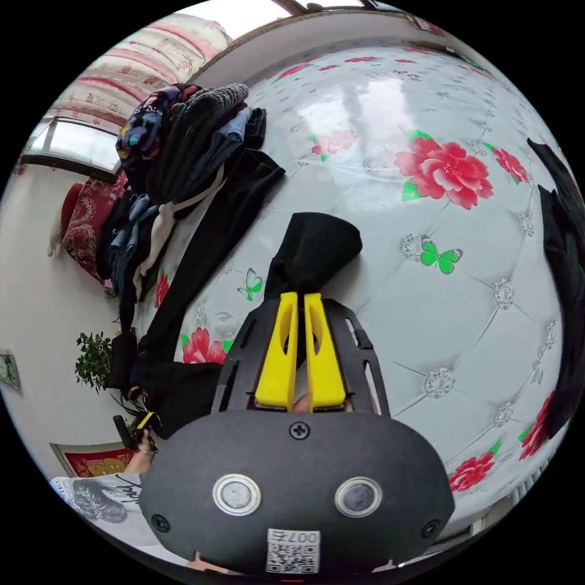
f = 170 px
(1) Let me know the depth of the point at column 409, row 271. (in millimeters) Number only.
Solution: 179
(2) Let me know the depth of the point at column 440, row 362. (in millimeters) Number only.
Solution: 147
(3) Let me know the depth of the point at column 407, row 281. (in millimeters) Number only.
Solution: 180
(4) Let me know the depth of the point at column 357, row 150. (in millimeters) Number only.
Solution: 223
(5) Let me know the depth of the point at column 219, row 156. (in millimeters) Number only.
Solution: 352
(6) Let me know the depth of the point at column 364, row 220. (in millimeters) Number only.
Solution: 212
